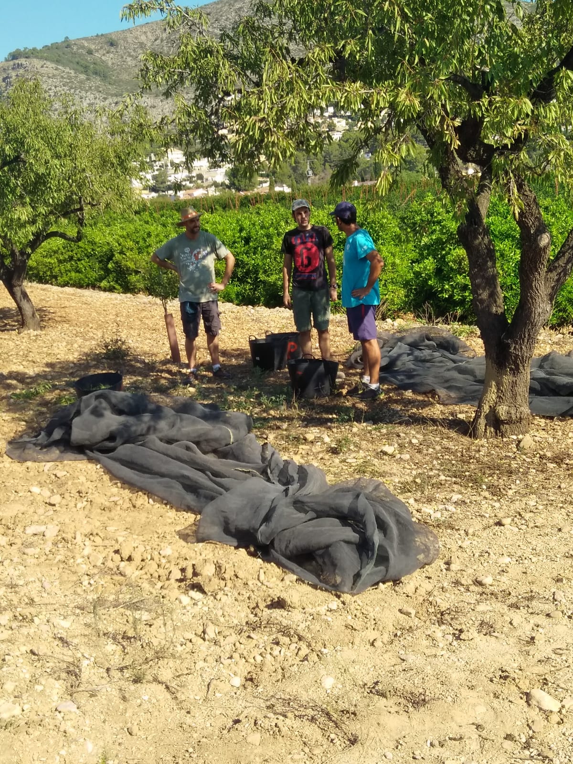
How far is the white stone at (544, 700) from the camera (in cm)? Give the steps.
Endpoints: (527, 693), (560, 709)
Actual span: about 14.5 cm
Apparent span = sqrt((560 - 527)^2 + (709 - 693)^2) = 37 px
Focal length: about 750 px
Depth = focal length * actual span / apparent span = 750 * 14.5 / 37 = 293.9 cm
